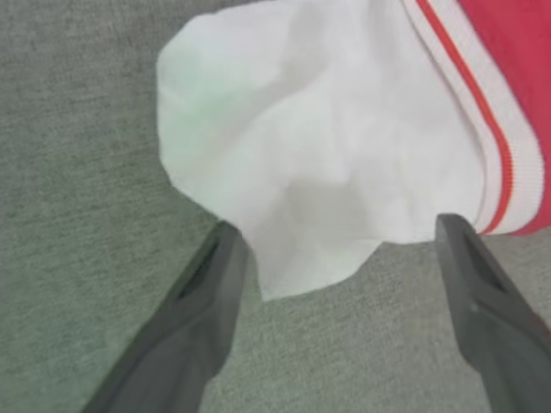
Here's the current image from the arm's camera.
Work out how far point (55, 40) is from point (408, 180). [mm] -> about 107mm
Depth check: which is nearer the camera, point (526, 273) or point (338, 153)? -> point (338, 153)
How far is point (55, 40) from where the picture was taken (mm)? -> about 140mm
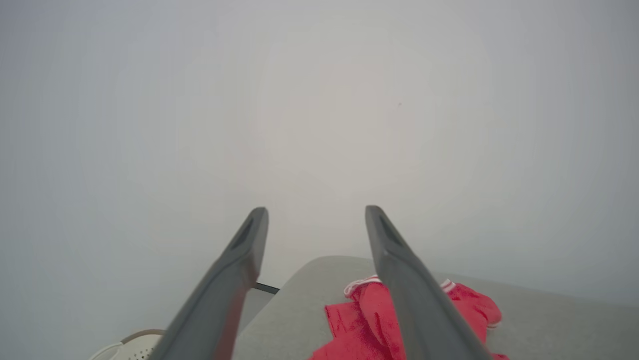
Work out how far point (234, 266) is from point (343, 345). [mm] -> about 280mm
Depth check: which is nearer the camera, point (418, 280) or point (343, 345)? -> point (418, 280)
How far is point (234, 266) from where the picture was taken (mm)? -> about 75mm
